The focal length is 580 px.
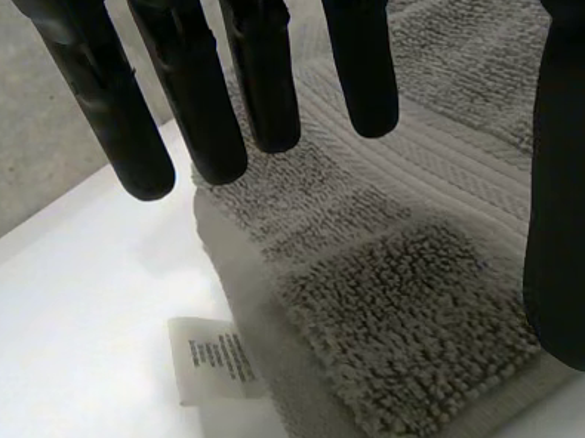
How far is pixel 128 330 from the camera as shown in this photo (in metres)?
0.30

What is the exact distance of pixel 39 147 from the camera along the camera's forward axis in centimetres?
64.7

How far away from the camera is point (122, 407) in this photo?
0.803 feet

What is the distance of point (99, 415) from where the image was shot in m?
0.25

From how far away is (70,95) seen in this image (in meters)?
0.66

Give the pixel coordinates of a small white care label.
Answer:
(215, 363)

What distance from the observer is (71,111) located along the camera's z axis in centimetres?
65.8

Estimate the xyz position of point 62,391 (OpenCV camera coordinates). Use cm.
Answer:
(-10.7, 8.1, 27.9)

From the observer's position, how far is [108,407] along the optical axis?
9.80 inches

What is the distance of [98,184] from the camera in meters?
0.60
